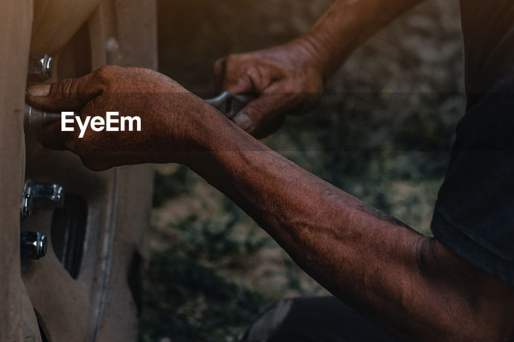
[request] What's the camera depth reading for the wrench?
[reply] The camera is 97.4 centimetres from the wrench.
